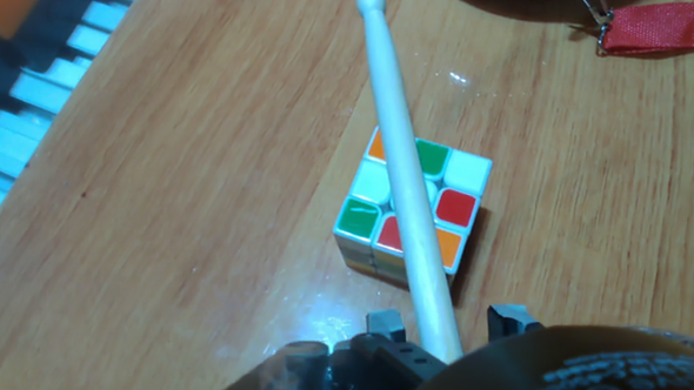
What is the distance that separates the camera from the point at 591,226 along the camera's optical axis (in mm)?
275

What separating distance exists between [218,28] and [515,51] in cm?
18.4

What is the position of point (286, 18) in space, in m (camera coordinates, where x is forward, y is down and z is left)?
(0.338, -0.111, 0.038)

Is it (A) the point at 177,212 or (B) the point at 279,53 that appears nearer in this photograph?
(A) the point at 177,212

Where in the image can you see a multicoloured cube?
[455, 208]

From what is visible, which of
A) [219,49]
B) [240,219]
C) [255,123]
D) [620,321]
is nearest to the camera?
[620,321]

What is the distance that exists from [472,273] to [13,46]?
29.5cm

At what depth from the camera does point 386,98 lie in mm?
236

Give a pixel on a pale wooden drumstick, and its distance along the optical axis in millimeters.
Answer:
[399, 141], 227 millimeters

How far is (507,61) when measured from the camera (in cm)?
31.4

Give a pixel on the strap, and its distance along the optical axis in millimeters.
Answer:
(664,31), 299 millimeters

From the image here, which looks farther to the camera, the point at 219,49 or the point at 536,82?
the point at 219,49

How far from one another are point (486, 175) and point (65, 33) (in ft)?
0.941

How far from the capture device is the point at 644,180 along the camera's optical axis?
0.924 feet

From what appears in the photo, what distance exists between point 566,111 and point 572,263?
0.088 m

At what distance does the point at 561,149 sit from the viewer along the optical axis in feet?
0.956

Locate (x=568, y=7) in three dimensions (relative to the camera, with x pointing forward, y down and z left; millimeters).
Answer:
(324, -114, -134)

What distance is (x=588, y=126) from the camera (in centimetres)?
29.5

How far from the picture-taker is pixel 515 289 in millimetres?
266

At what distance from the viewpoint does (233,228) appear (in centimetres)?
29.0
